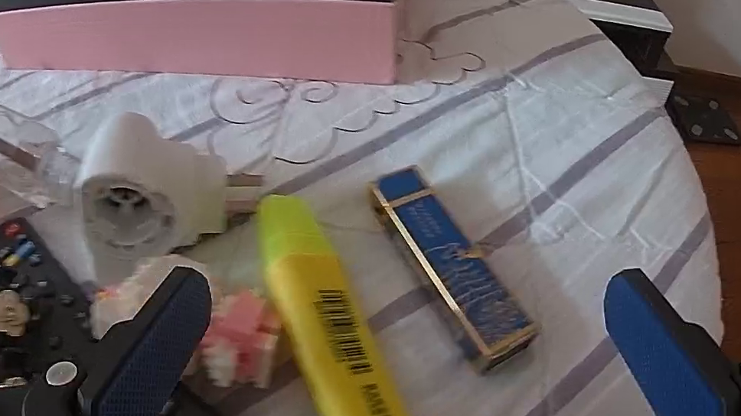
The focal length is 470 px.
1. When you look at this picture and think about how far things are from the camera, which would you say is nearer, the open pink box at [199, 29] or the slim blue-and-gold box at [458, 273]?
slim blue-and-gold box
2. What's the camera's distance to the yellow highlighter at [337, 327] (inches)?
5.0
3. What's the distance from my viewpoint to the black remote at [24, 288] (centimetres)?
12.7
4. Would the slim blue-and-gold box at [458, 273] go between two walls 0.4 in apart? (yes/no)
no
